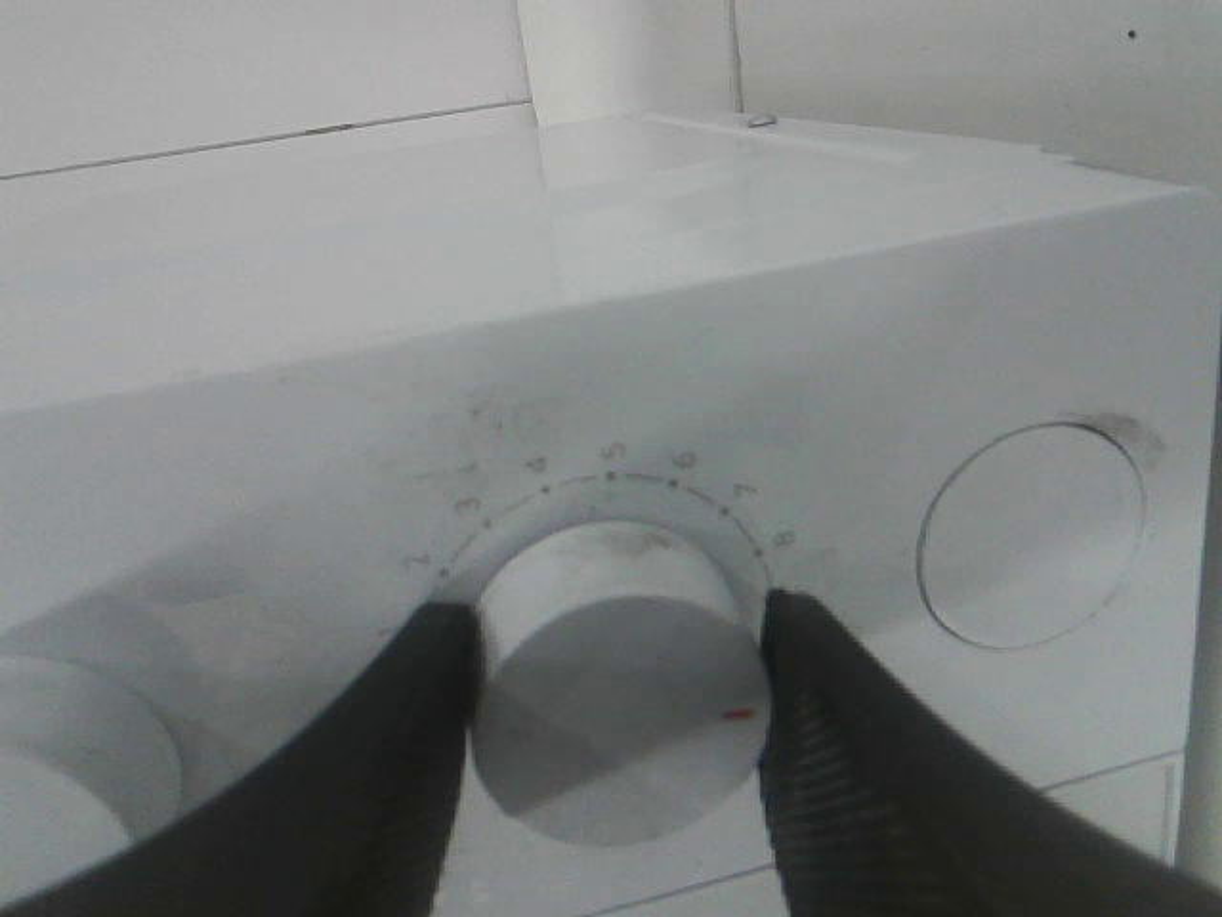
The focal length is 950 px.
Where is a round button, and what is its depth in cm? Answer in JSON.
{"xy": [1033, 530], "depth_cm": 13.5}
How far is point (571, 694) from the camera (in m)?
0.11
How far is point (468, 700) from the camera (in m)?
0.11
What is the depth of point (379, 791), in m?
0.08
